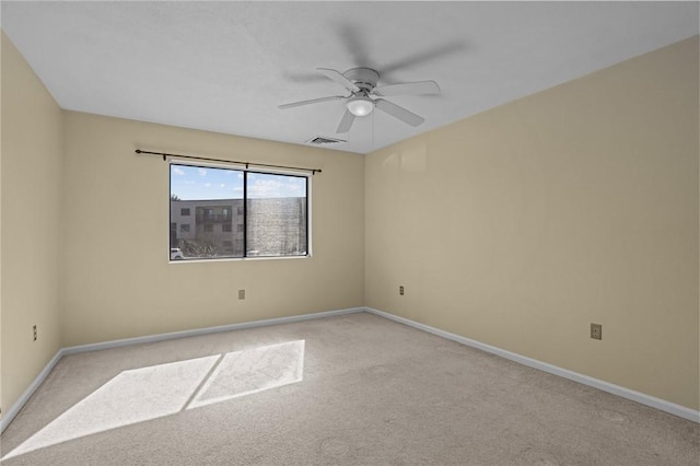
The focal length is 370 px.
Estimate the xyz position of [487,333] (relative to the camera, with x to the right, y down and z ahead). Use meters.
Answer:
(1.37, 1.00, 3.66)

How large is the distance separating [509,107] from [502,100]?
0.13 metres

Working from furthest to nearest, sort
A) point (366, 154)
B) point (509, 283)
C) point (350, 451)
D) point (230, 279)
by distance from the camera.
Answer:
point (366, 154) > point (230, 279) > point (509, 283) > point (350, 451)

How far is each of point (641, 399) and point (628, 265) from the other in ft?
3.04

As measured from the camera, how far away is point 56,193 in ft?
11.1

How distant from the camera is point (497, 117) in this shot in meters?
3.56

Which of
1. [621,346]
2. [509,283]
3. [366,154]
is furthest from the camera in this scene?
[366,154]

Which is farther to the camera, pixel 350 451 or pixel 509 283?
pixel 509 283

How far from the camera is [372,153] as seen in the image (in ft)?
17.7

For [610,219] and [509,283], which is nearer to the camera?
[610,219]

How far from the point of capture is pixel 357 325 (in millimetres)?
4691

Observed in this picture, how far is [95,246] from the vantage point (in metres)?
3.73

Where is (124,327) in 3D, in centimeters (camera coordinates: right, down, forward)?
(-238, 100, 386)

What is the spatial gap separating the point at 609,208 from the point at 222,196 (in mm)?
3976

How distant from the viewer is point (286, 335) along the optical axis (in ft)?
13.9

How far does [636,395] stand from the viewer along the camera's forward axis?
2561 millimetres

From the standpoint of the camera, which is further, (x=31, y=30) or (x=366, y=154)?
(x=366, y=154)

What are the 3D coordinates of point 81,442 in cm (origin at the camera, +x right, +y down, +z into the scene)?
(-151, 118, 207)

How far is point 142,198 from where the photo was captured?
396cm

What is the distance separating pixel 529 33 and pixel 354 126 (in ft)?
7.09

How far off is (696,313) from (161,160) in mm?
4798

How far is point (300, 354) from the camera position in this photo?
11.7ft

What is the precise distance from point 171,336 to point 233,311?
0.72 meters
